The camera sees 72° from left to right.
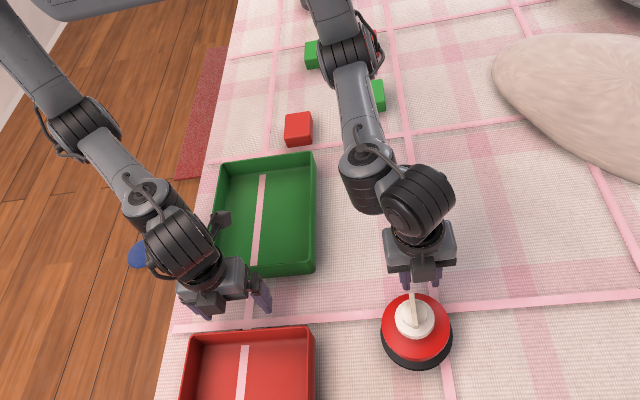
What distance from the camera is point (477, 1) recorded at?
3.820 ft

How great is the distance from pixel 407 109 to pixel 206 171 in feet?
1.560

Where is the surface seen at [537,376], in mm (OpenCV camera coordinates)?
(307, 249, 616)

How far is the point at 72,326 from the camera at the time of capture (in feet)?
5.128

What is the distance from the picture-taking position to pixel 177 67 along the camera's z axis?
2.418 m

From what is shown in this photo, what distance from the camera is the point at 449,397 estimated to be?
0.620 metres

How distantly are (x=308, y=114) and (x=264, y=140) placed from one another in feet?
0.390

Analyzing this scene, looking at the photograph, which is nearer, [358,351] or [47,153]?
[358,351]

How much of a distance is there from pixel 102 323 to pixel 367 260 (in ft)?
3.913

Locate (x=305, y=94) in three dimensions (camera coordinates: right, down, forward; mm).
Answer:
(-36, -262, 1084)

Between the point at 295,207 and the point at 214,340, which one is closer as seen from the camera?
the point at 214,340

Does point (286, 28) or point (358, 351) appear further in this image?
point (286, 28)

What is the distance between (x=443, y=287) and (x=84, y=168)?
6.262ft

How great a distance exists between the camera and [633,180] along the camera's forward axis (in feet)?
2.483

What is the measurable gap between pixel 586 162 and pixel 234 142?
0.732m

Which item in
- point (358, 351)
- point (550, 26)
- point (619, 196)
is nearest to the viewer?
point (358, 351)

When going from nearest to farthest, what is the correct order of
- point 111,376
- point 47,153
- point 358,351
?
point 358,351 < point 111,376 < point 47,153

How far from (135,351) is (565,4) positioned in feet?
5.297

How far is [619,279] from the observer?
2.200 ft

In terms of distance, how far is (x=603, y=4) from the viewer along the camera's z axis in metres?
1.053

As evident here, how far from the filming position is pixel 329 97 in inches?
41.69

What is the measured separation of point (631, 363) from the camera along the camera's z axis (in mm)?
602

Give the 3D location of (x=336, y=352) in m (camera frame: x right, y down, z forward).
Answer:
(0.026, 0.242, 0.694)
